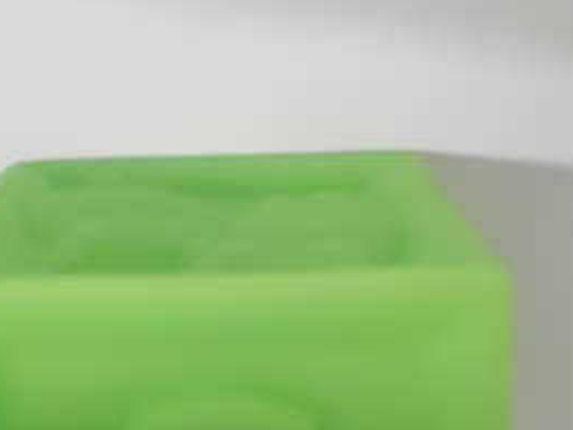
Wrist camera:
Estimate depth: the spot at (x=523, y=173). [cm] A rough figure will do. Roughly 15 cm from the viewpoint.
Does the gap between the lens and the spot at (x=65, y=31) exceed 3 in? Yes.
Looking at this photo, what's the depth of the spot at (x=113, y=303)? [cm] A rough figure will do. The spot at (x=113, y=303) sits about 10 cm away.
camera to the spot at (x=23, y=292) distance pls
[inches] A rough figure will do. About 4 in from the camera.
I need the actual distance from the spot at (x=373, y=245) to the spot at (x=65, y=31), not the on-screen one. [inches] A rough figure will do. The distance is about 2 in.
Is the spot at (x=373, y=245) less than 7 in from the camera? Yes.
